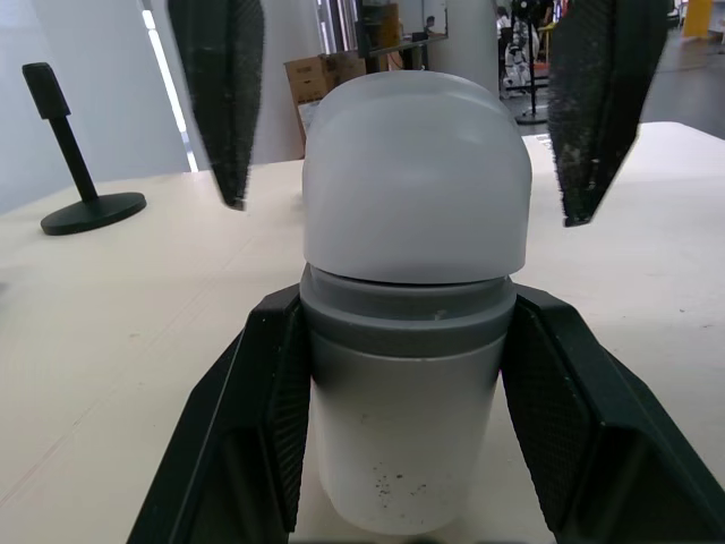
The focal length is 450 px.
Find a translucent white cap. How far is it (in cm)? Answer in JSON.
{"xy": [416, 189], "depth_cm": 6.8}
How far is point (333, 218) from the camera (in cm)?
7.1
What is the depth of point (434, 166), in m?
0.07
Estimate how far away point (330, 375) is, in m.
0.08
